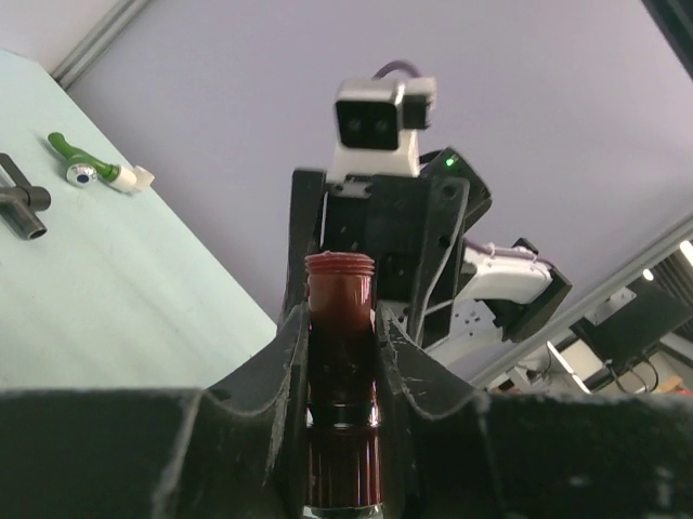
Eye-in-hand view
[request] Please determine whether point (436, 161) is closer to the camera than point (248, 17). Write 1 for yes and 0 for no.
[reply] 1
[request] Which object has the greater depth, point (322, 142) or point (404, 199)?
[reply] Point (322, 142)
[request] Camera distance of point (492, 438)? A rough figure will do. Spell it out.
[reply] Three centimetres
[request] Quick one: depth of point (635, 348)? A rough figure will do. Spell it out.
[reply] Ninety-two centimetres
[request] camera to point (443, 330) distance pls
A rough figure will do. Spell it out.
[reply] Twenty-seven centimetres
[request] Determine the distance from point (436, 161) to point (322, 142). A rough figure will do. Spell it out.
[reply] Fifty-three centimetres
